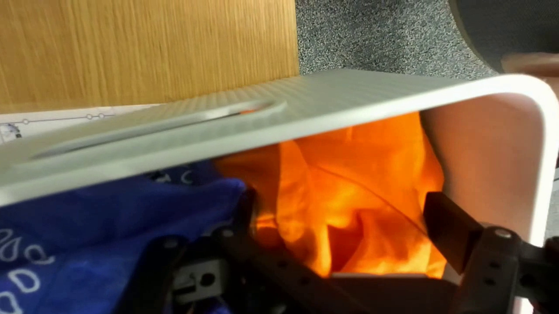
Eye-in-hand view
camera-nearest of the spot at (409,287) and the spot at (435,185) = The spot at (409,287).
the spot at (505,237) z distance from camera = 11.4 centimetres.
the spot at (225,131) distance from viewpoint = 9.8 centimetres.
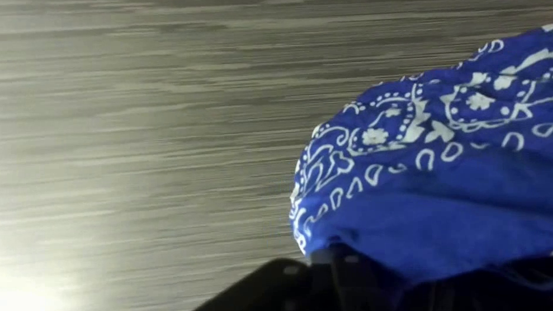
the spot at (296,268) z distance from camera = 11.8 centimetres.
the spot at (481,264) distance from viewpoint = 10.8 centimetres.
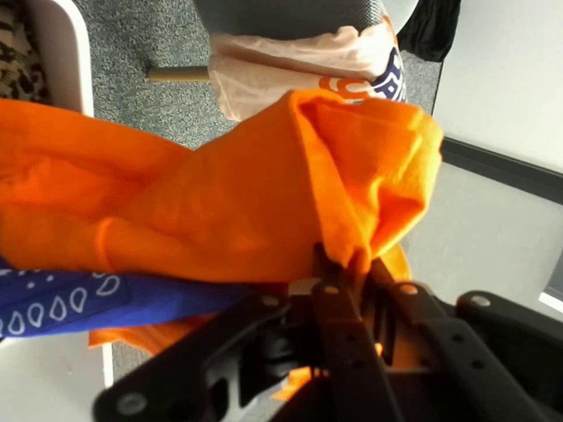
the spot at (285,125) z distance from camera = 16.1 centimetres.
the spot at (411,204) distance from viewpoint = 15.3 centimetres.
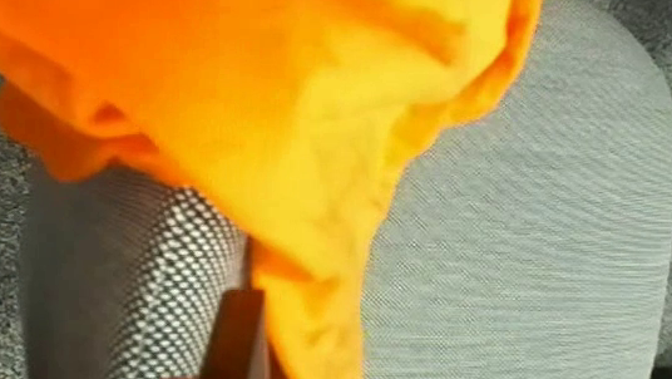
the spot at (204,68) z distance from camera = 17.8 centimetres.
the spot at (428,192) distance from viewpoint = 56.9 centimetres.
